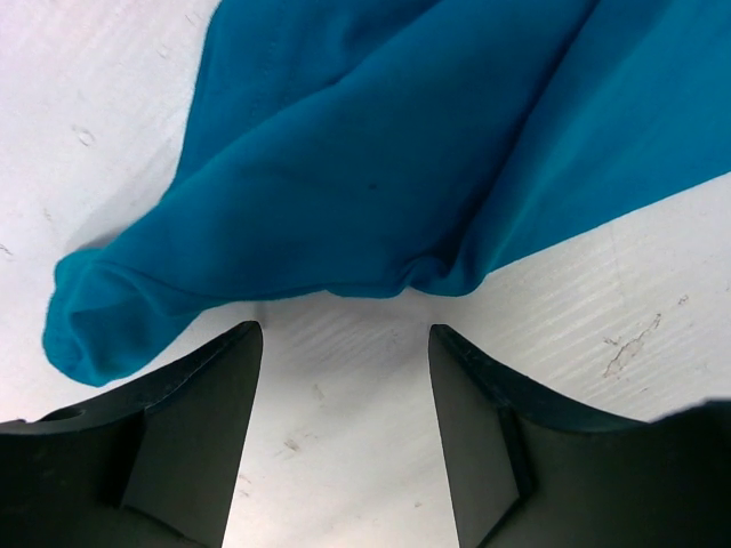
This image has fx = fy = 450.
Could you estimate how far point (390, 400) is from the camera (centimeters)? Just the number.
16.7
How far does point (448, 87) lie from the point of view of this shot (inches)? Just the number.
4.3
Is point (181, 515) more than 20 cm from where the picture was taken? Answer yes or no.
No.
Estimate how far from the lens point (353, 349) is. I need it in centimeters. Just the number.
15.7
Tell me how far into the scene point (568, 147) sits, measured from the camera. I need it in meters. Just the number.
0.118
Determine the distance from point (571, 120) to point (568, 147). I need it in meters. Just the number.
0.008
